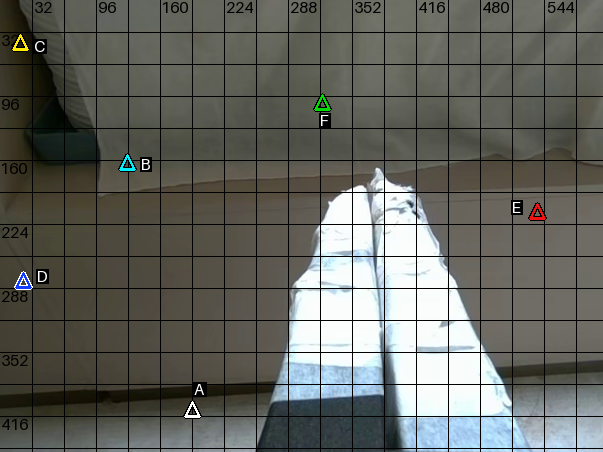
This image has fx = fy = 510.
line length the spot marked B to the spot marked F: 22.5 cm.
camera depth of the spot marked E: 54.4 cm.
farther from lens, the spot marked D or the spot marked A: The spot marked A.
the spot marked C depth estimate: 57.7 cm.
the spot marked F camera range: 54.1 cm.
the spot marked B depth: 56.8 cm.
